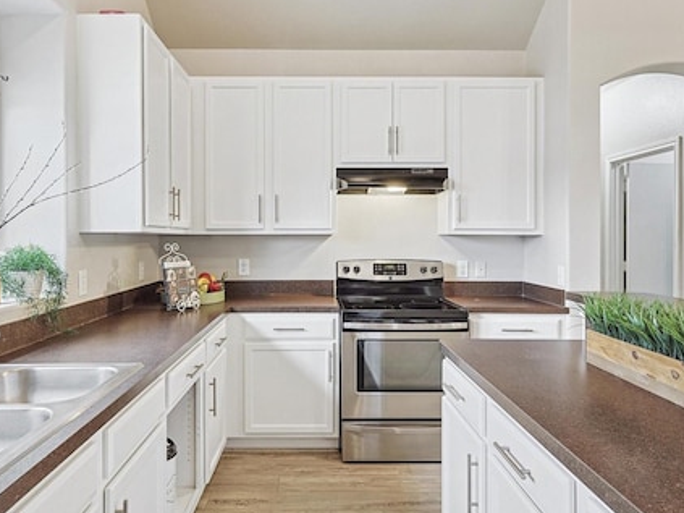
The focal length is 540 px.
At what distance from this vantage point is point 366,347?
3117 mm

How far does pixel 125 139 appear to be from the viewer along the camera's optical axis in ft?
7.88

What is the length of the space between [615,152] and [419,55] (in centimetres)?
225

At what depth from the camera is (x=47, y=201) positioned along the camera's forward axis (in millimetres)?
2250

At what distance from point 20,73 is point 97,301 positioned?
1085 mm

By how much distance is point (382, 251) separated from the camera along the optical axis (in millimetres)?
3812

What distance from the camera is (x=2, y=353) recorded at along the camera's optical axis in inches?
72.0

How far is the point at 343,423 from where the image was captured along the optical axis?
3.13m

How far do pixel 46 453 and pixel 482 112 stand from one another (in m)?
3.08

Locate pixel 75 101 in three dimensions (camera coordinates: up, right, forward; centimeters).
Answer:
(70, -120, 236)

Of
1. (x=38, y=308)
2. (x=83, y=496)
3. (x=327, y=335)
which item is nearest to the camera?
(x=83, y=496)

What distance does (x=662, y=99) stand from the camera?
4316mm

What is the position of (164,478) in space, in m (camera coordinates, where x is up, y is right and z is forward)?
(-0.76, -0.61, 1.87)

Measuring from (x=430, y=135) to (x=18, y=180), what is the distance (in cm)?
231

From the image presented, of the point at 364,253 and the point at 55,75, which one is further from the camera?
the point at 364,253

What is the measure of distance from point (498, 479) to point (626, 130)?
4146mm

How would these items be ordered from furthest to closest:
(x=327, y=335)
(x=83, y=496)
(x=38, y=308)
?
1. (x=327, y=335)
2. (x=38, y=308)
3. (x=83, y=496)

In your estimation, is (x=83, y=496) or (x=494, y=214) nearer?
(x=83, y=496)

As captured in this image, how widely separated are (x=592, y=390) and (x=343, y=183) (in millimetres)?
2211

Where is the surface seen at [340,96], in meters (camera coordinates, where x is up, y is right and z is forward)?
(1.01, -0.01, 3.39)

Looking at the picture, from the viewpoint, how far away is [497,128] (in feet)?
11.3

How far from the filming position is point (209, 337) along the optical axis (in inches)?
104
